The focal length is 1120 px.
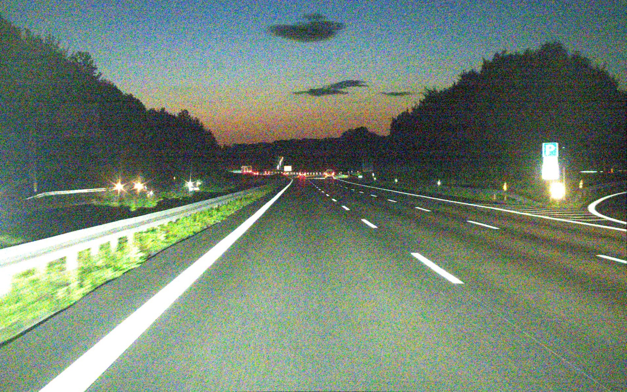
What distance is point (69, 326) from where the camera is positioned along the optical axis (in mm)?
11178

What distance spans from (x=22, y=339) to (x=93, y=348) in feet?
4.93

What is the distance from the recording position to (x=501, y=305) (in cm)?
1333

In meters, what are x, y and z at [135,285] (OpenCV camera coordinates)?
(-2.40, 1.26, 15.20)

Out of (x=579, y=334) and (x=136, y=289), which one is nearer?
(x=579, y=334)

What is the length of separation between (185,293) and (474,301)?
11.9 feet

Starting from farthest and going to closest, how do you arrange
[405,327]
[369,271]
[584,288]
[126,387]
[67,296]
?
1. [369,271]
2. [584,288]
3. [67,296]
4. [405,327]
5. [126,387]

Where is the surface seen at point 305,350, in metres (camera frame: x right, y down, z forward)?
(-0.05, 1.39, 9.84)

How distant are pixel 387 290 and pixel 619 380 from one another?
666 cm

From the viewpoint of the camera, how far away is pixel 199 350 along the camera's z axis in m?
9.69

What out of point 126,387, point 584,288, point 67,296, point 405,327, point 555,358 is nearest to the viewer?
point 126,387

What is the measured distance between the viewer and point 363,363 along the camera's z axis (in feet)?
30.0

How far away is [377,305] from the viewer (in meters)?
13.1

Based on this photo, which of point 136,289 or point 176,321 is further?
point 136,289

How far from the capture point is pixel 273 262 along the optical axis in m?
19.2

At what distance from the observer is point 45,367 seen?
8873mm

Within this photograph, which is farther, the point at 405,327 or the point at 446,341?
the point at 405,327

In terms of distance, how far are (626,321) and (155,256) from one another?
10994 mm

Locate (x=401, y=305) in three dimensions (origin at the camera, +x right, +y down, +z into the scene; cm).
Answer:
(107, 133, 1326)

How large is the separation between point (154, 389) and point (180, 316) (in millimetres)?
4209

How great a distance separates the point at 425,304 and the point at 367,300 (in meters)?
0.73

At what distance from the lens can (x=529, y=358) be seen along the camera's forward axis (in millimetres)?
9484

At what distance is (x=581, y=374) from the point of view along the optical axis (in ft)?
28.5
